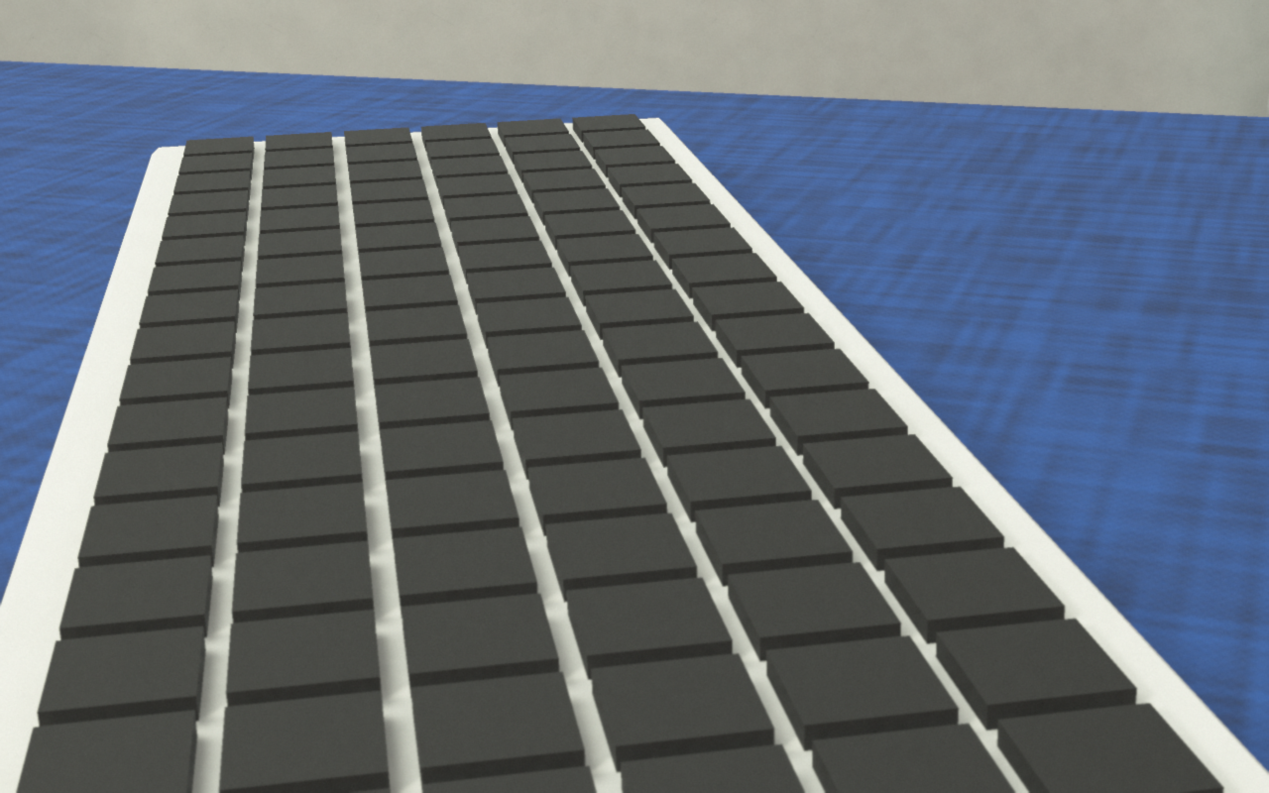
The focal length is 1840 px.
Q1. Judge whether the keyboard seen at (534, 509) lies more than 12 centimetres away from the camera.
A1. Yes

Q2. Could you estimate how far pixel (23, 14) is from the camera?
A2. 220.9 centimetres

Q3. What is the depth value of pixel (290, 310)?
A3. 31.7 centimetres

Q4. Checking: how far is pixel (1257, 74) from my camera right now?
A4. 256.7 centimetres

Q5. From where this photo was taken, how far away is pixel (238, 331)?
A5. 31.6 centimetres

